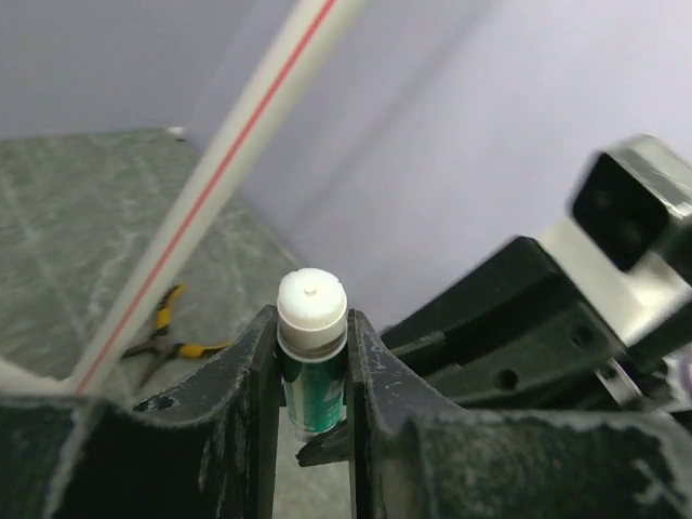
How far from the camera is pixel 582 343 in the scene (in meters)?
0.18

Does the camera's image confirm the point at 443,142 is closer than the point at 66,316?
No

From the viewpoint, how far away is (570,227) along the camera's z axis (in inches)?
8.56

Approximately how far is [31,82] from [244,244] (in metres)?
0.37

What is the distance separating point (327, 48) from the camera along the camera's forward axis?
0.22 metres

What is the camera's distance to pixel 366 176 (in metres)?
0.81

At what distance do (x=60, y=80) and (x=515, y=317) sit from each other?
26.31 inches

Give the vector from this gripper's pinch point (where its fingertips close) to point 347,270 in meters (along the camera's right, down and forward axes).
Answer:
(0.012, 0.003, 0.732)

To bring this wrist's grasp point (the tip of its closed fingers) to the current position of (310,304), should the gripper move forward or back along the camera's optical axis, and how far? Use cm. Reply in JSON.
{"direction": "back", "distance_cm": 3.2}

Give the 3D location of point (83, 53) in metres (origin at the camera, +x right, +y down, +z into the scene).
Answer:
(-0.347, -0.273, 0.607)

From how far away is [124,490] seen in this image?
4.4 cm

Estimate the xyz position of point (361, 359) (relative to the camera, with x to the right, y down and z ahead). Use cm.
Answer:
(0.3, 2.2, 10.1)

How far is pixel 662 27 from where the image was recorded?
1.995 feet

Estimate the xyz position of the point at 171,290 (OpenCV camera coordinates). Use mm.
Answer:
(-232, 41, 615)

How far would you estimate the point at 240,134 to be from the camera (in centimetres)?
24.3

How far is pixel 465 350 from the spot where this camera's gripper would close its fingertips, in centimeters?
8.8

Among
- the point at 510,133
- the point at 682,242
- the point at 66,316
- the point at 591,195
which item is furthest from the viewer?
the point at 510,133

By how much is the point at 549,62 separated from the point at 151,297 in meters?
0.62

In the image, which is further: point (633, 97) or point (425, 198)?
point (425, 198)

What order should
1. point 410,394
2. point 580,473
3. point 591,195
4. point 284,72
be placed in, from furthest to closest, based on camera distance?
point 284,72 > point 591,195 > point 410,394 > point 580,473

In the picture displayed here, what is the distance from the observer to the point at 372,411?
74 millimetres

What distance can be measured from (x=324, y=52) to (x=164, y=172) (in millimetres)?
637

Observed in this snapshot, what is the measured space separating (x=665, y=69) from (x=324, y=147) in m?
0.51

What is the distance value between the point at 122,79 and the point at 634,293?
2.419 feet

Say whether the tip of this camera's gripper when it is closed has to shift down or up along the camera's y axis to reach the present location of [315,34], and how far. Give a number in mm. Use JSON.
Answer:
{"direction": "up", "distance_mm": 121}

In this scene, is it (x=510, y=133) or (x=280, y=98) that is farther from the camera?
(x=510, y=133)

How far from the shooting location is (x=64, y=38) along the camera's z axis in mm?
569
